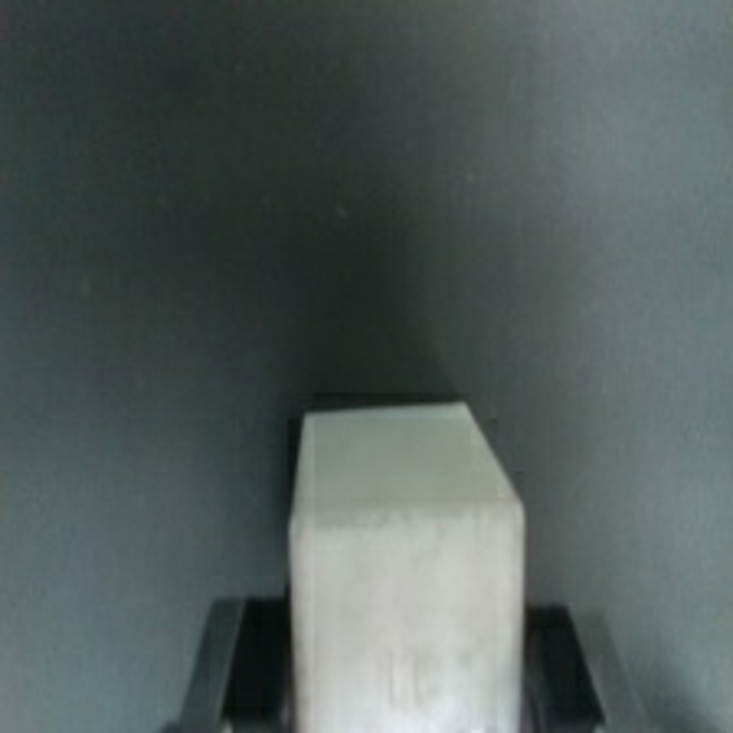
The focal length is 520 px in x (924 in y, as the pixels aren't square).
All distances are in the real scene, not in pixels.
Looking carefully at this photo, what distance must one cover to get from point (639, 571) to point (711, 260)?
3.6 centimetres

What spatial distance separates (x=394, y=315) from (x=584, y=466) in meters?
0.040

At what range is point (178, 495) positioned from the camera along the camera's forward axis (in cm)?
9.3

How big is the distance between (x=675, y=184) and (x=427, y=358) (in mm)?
48

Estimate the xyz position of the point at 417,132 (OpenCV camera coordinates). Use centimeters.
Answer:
(0.8, -2.2, 8.9)

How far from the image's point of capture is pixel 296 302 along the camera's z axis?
9.1 centimetres

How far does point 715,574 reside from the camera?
10.4cm

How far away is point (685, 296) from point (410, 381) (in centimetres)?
5.2

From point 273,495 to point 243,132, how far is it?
36 mm

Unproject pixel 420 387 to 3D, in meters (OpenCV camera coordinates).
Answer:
(0.009, 0.003, 0.094)

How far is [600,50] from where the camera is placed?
0.295ft

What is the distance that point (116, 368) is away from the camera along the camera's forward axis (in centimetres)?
8.9

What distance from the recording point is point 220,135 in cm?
8.6

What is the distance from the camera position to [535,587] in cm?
10.0

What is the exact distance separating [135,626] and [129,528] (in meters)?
0.011

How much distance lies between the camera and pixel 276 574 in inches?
3.79

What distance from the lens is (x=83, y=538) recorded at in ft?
0.303

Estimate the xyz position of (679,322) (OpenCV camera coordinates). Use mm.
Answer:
(57, -4, 97)
